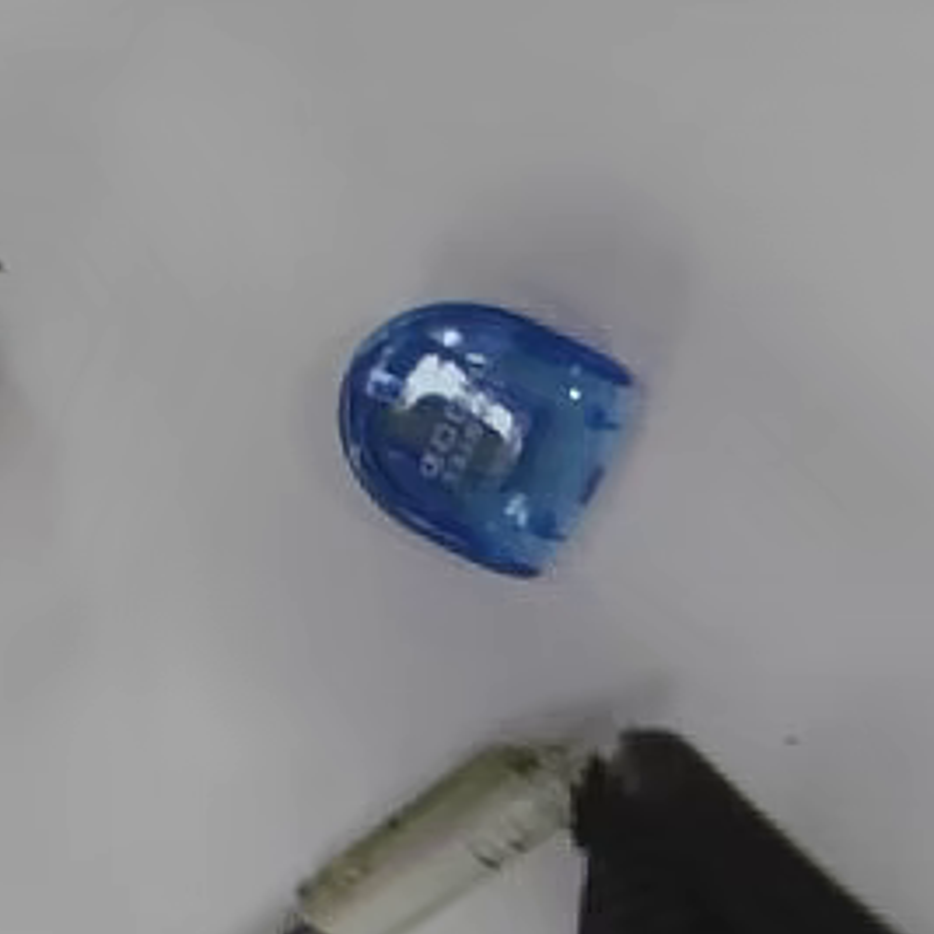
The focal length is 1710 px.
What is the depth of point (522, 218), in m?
0.267
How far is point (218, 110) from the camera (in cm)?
27.6
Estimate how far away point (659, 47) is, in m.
0.262
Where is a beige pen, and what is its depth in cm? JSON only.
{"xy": [505, 799], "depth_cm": 26.1}
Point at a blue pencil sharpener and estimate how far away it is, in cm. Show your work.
Pixel: (480, 421)
Edge pixels: (350, 363), (598, 487)
Span in pixels = sqrt((598 - 350)**2 + (487 - 363)**2) = 277 px
Real span ~ 4.1 cm
Distance from the camera = focal length * real span / span in pixels = 1710 * 4.1 / 277 = 25.3 cm
